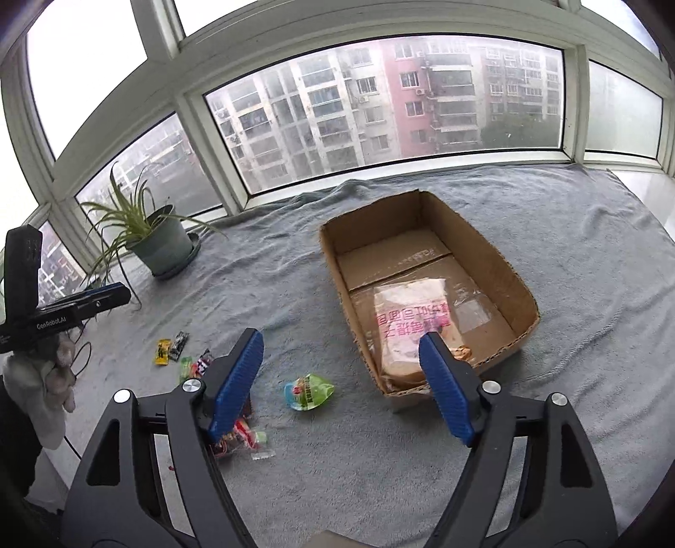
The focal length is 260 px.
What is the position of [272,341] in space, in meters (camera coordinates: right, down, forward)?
(-0.085, 0.096, 0.317)

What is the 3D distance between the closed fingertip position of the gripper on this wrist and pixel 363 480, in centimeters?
16.6

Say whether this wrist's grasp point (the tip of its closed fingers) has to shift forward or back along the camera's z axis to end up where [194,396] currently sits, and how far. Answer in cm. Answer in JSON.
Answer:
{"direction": "back", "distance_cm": 6.4}

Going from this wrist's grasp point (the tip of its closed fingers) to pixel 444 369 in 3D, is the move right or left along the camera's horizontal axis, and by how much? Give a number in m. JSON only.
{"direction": "right", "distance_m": 0.037}

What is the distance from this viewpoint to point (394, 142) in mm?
507

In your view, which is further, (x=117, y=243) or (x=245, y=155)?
(x=245, y=155)

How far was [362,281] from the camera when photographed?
0.344 metres

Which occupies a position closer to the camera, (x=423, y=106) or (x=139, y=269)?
(x=423, y=106)

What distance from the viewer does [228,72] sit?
35.6 centimetres

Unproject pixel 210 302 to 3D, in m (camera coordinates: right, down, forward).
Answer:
(-0.217, 0.061, 0.401)

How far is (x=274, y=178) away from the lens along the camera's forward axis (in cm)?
57.4

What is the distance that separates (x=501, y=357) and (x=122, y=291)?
33.7cm

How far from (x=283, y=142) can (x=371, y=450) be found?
1.849 ft

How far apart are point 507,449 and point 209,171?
607mm

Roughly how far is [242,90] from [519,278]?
0.571m

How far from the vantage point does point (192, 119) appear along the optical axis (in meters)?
0.413

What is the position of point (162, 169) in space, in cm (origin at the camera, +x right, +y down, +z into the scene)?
(-46.4, -25.5, 53.4)

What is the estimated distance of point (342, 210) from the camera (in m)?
0.489

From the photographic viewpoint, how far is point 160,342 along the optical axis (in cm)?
35.2

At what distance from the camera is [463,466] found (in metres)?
0.160

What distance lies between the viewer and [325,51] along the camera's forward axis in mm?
369

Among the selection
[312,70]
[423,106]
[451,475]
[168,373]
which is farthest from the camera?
[423,106]

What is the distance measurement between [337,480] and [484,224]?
400mm

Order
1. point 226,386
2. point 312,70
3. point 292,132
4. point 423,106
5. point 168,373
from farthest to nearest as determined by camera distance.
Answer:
point 292,132 > point 423,106 > point 312,70 > point 168,373 > point 226,386

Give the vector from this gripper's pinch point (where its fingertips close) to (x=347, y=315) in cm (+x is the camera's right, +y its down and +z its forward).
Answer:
(0.8, 1.0, 11.5)

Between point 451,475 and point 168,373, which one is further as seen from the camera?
point 168,373

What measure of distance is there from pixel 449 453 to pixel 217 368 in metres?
0.216
